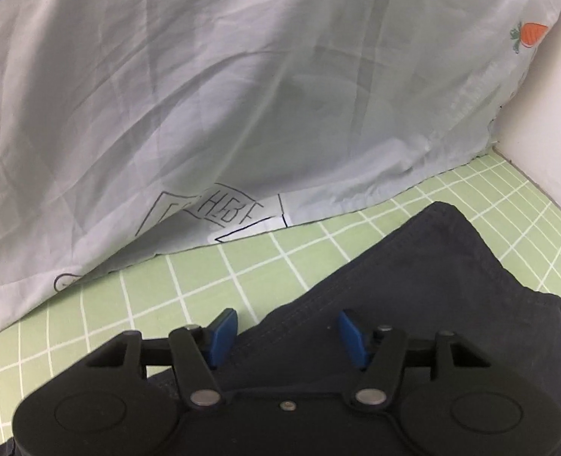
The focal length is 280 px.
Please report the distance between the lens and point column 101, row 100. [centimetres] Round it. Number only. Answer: 10
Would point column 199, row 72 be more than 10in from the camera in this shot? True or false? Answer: false
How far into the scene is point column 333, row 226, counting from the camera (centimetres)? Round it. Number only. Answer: 19
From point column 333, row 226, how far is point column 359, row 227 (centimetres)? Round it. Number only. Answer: 2
